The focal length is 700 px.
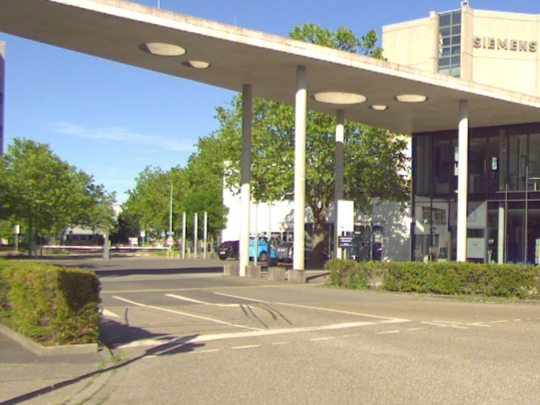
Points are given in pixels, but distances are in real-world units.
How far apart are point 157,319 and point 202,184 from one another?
65.8 metres

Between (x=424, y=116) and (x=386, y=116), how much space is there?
1.99 m

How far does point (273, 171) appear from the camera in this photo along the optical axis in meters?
40.9

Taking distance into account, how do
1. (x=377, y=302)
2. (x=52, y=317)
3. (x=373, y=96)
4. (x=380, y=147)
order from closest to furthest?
(x=52, y=317) < (x=377, y=302) < (x=373, y=96) < (x=380, y=147)

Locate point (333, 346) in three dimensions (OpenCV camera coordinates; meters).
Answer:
(0.94, 2.04, 10.23)

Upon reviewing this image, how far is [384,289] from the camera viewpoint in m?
21.1

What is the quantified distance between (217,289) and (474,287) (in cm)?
775

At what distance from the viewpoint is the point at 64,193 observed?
66.3m

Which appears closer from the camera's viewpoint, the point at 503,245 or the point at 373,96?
the point at 373,96

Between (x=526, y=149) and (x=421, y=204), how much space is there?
267 inches

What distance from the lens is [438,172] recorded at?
138 ft

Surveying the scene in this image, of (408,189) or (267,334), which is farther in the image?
(408,189)

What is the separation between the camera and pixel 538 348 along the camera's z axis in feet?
31.0

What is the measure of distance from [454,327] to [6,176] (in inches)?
2158

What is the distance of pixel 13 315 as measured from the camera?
11.9 metres

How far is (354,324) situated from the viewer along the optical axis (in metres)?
12.8

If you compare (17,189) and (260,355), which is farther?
(17,189)

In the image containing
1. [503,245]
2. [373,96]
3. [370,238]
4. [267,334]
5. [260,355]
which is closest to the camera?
[260,355]

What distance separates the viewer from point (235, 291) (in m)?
21.3

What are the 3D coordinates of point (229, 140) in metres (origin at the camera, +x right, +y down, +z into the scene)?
(-2.28, -3.52, 42.80)

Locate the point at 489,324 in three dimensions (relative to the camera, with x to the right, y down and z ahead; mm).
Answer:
(4006, 2145, 12305)

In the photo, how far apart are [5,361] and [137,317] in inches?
204

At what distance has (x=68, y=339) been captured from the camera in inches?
403
